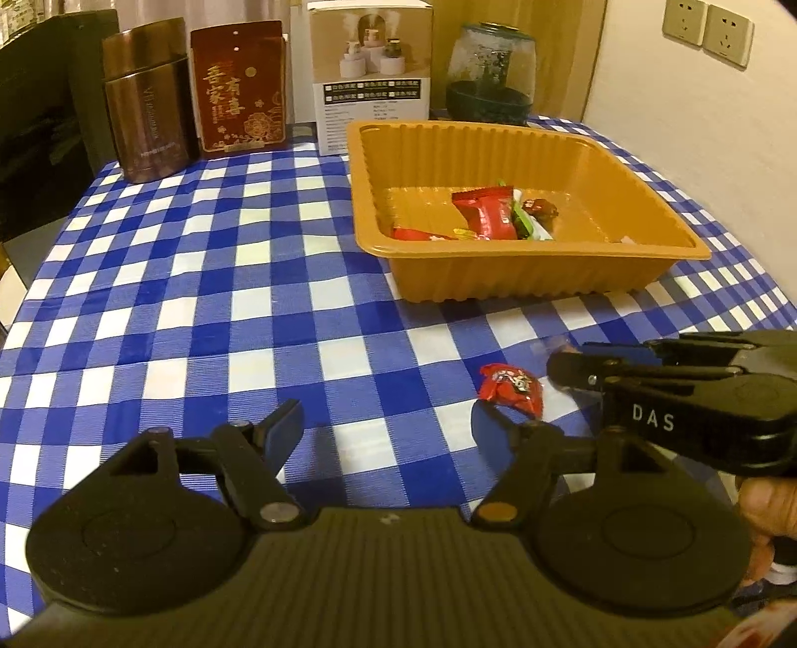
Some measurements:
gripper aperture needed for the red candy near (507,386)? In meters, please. 0.022 metres
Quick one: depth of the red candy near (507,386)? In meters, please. 0.192 metres
